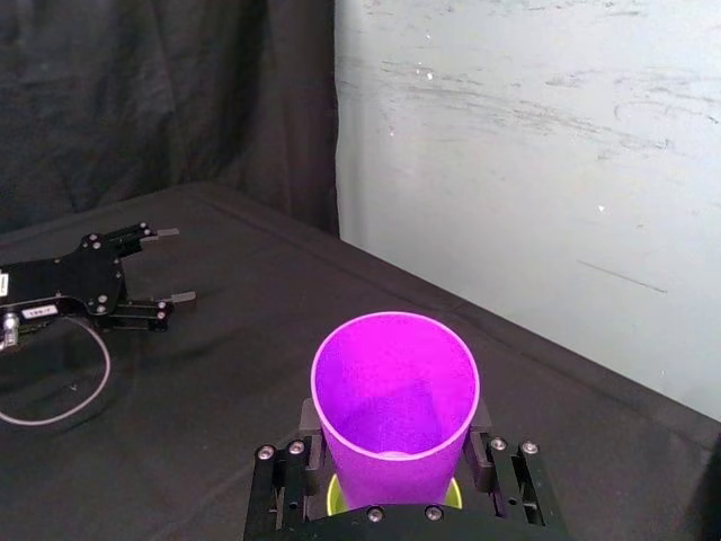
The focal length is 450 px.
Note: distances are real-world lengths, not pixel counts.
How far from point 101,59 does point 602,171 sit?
2.389ft

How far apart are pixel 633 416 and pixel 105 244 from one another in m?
0.464

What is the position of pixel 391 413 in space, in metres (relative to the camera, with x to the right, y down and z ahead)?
(0.012, 0.061, 0.200)

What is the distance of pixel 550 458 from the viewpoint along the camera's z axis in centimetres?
33.1

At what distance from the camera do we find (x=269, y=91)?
2.660 ft

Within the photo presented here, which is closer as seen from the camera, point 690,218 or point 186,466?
point 186,466

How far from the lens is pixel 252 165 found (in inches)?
34.32

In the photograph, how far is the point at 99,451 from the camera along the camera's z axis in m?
0.341

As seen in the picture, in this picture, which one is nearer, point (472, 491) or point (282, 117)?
point (472, 491)

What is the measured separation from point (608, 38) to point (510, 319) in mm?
455

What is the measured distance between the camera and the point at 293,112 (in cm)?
82.0

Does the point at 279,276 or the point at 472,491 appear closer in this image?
the point at 472,491

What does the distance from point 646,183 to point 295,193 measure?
1.984 feet

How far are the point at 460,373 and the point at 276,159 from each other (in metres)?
0.783

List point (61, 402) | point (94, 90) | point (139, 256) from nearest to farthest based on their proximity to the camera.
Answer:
point (61, 402) → point (139, 256) → point (94, 90)

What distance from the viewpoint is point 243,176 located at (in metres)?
0.874

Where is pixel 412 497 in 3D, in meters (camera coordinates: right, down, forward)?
(0.017, 0.078, 0.156)

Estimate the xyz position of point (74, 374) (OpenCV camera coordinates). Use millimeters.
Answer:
(-270, 90, 409)

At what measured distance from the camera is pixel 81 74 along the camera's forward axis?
642mm

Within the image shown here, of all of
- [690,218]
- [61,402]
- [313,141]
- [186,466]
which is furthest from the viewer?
[313,141]

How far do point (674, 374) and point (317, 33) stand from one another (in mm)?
759

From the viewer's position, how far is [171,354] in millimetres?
434

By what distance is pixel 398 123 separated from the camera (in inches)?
32.22
